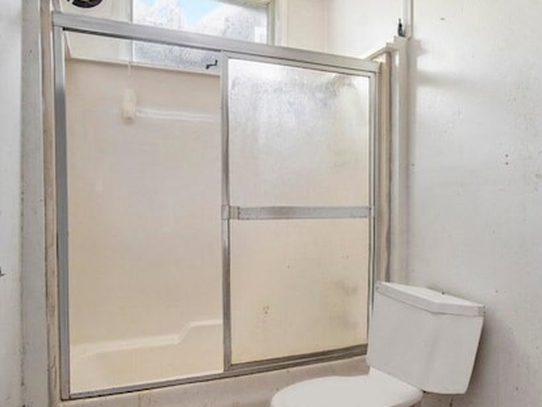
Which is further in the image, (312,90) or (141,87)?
(141,87)

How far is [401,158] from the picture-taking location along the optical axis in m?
2.08

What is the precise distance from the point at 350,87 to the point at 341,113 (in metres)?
0.15

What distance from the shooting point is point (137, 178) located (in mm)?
2783

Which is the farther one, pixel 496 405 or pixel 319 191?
pixel 319 191

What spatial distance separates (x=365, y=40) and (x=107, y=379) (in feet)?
7.73

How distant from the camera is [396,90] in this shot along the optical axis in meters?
2.09

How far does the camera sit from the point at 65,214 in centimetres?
179

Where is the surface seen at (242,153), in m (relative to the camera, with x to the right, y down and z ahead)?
(-0.12, -0.22, 1.97)

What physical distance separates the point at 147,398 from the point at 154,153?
148cm

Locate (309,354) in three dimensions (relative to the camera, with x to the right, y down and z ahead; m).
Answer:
(0.19, 0.73, 2.06)

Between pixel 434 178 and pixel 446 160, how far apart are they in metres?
0.11

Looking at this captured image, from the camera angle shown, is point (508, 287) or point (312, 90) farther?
point (312, 90)

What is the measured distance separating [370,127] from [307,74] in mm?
413

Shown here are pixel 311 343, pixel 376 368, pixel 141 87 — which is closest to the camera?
pixel 376 368

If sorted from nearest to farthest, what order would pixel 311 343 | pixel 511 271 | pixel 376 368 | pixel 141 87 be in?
1. pixel 511 271
2. pixel 376 368
3. pixel 311 343
4. pixel 141 87

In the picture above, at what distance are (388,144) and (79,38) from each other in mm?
1823

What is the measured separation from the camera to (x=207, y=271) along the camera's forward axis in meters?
2.91

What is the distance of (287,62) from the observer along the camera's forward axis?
2043 mm

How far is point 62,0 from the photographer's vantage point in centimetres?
254

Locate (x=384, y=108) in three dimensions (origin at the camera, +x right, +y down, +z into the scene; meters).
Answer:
(0.58, -0.48, 2.15)

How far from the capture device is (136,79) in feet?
8.92

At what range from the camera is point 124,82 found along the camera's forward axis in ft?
8.83
